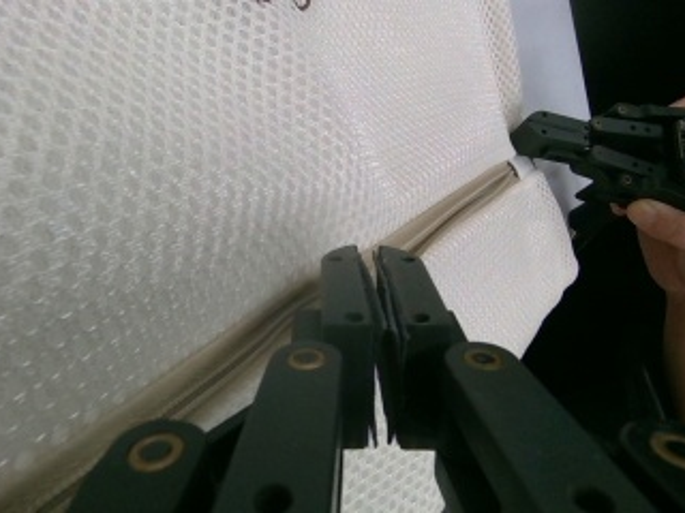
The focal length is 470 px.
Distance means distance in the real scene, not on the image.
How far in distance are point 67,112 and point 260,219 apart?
5.1cm

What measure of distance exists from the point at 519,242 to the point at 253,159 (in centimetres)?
19.1

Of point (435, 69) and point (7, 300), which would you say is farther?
point (435, 69)

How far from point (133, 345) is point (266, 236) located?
0.048m

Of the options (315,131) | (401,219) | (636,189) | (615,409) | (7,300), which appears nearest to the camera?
(7,300)

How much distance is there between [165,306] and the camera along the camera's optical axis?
9.6 cm

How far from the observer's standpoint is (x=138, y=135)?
0.366 feet

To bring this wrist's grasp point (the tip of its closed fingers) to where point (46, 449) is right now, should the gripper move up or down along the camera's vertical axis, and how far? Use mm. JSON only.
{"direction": "down", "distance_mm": 26}

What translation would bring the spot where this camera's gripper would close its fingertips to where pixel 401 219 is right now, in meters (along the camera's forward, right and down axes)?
(0.081, 0.019, -0.023)

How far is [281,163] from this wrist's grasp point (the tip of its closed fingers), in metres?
0.046

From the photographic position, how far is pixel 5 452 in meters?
0.072

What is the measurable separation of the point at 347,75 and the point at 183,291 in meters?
0.116

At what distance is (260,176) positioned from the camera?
12.4 centimetres

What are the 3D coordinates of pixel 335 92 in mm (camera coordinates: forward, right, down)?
(165, -3, -58)

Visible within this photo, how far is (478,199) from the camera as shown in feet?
0.809

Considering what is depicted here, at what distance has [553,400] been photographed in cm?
6.3

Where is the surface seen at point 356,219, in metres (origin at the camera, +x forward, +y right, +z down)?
(0.171, 0.005, -0.014)

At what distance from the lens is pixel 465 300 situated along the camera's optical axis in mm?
222

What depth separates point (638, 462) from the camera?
0.055m

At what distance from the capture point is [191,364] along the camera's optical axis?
0.102m

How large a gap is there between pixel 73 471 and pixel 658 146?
12.65 inches

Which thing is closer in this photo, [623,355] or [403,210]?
[403,210]

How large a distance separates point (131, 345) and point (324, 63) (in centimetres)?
12.0

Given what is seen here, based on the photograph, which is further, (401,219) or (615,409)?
(615,409)

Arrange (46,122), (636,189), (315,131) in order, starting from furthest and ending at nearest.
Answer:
1. (636,189)
2. (315,131)
3. (46,122)

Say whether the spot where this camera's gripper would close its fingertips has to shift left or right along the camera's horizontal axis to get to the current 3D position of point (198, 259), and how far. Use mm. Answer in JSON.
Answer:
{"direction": "left", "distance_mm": 37}

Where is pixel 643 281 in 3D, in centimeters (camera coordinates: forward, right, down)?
(38.3, 24.2, 2.0)
